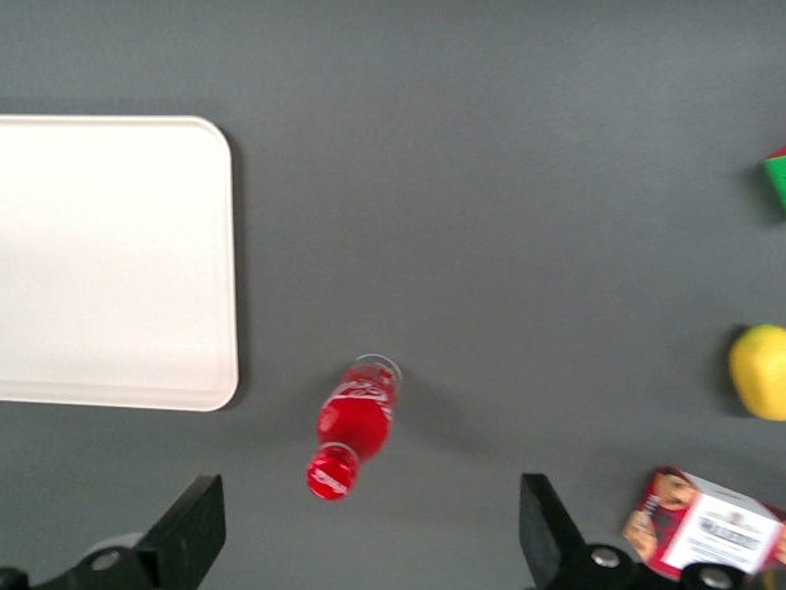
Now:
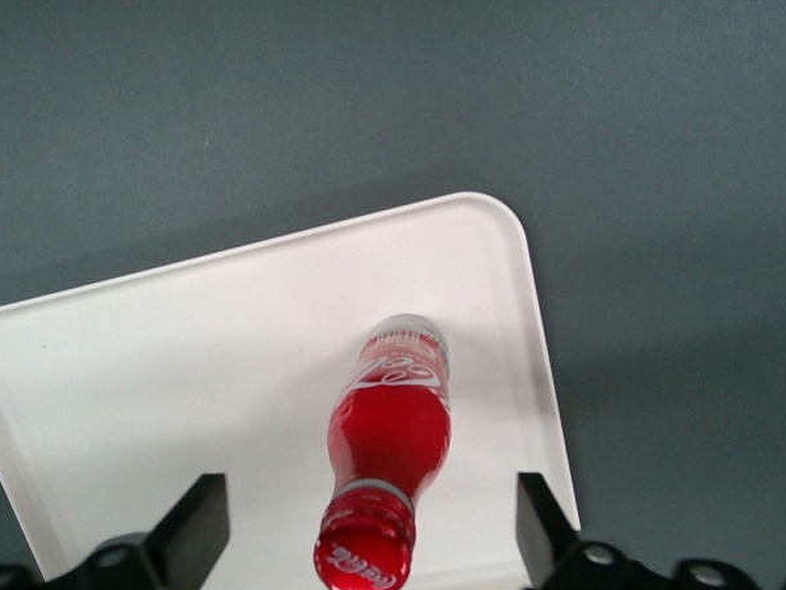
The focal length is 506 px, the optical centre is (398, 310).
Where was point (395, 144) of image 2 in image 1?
[167, 77]
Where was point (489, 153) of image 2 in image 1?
[225, 99]
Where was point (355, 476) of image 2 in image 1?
moved
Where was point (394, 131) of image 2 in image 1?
[168, 69]
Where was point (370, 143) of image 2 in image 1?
[152, 72]
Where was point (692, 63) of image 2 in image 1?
[358, 74]
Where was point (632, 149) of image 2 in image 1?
[314, 119]
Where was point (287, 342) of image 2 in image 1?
[72, 192]
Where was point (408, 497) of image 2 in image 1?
moved
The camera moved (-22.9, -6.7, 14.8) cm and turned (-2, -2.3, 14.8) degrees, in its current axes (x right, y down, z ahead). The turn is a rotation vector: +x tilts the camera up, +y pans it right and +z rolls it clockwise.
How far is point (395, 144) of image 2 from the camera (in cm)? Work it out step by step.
Match in image 1: (167, 77)
Lens distortion: small
With the camera's turn undone = (167, 77) rotated by (2, 2.3, -14.8) degrees = (134, 125)
Disparity in x = 134 - 395 = -261 px
Pixels from centre = 134 - 398 = -264 px
Depth = (focal length · move right - pixels from centre · move ahead) / disparity = (506 · (-22.9) - (-264) · 14.8) / (-261) = (-11587.4 - (-3907.2)) / (-261) = -7680.2 / (-261) = 29.4 cm
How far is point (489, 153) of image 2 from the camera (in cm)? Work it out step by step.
Match in image 1: (225, 99)
Lens distortion: small
With the camera's turn undone = (225, 99) rotated by (2, 2.3, -14.8) degrees = (195, 130)
Disparity in x = 195 - 489 = -294 px
Pixels from centre = 195 - 398 = -203 px
Depth = (focal length · move right - pixels from centre · move ahead) / disparity = (506 · (-22.9) - (-203) · 14.8) / (-294) = (-11587.4 - (-3004.4)) / (-294) = -8583 / (-294) = 29.2 cm
